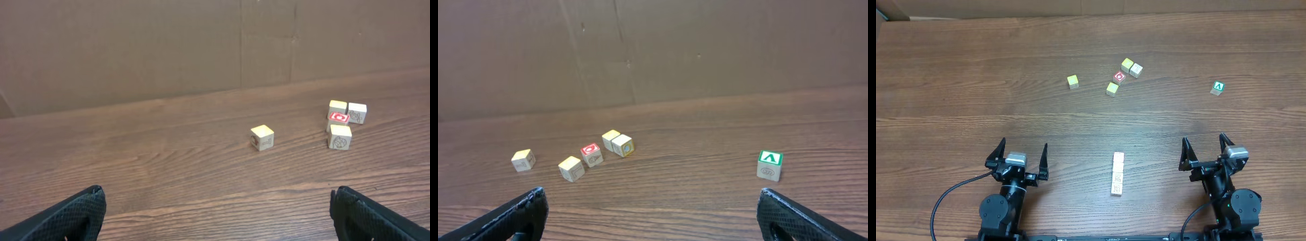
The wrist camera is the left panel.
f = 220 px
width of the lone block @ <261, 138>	3.9 cm
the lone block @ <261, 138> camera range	36.7 cm
